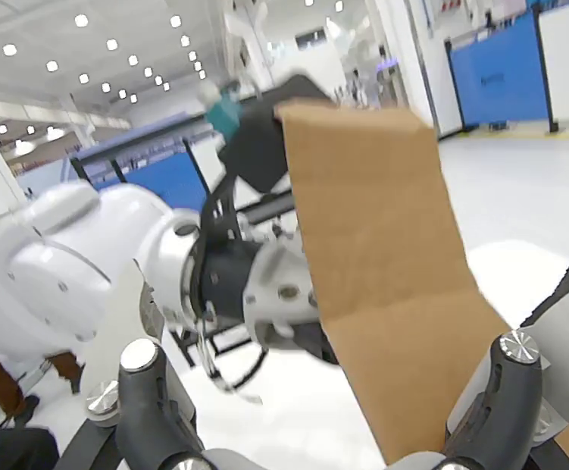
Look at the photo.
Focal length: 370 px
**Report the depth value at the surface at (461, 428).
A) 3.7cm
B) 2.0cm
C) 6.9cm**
C

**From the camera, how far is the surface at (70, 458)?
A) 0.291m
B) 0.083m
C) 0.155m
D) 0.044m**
B

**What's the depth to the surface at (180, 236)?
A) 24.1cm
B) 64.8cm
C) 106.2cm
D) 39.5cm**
A

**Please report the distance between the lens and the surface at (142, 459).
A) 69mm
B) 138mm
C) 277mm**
A

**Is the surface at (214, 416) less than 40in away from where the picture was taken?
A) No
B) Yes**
B

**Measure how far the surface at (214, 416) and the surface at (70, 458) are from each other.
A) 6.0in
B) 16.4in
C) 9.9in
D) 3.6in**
B

